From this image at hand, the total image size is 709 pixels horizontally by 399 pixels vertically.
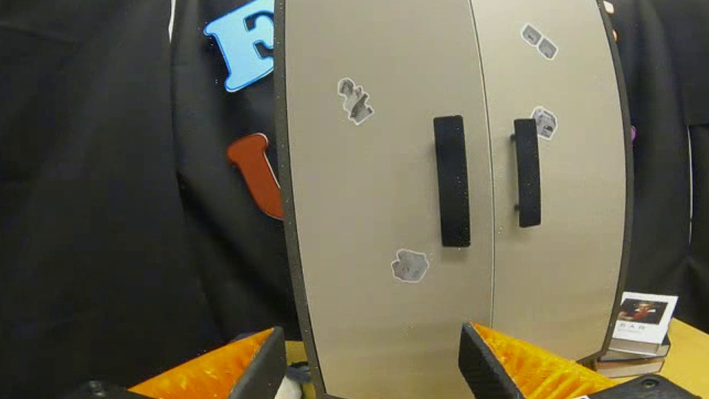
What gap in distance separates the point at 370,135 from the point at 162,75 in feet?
2.972

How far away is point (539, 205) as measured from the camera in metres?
0.370

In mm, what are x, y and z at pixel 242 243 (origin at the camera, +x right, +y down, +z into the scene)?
(-372, 169, 1139)

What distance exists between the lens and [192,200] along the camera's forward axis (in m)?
1.090

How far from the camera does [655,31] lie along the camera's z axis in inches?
29.98

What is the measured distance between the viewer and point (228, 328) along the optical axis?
117.8cm

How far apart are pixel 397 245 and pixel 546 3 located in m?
0.411

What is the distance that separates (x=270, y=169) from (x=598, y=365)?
3.533ft

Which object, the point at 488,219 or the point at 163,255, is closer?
the point at 488,219

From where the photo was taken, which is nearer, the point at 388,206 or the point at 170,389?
the point at 170,389

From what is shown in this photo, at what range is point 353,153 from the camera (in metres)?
0.427

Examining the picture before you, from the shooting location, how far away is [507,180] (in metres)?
0.378

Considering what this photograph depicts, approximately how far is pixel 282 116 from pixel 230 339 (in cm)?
108.7

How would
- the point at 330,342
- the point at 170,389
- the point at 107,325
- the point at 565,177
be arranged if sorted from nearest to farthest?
the point at 170,389 → the point at 565,177 → the point at 330,342 → the point at 107,325

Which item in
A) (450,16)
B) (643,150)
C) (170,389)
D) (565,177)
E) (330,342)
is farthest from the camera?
(643,150)

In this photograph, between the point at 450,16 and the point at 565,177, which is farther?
the point at 565,177

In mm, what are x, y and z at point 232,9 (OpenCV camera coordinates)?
(-437, -729, 1017)

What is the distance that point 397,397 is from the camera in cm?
46.9

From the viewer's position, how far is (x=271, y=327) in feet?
3.903

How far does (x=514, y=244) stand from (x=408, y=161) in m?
0.171

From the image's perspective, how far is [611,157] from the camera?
0.406 meters

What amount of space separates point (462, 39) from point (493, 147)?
0.142m

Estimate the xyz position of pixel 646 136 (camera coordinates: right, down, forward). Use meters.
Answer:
(0.943, -0.216, 0.853)
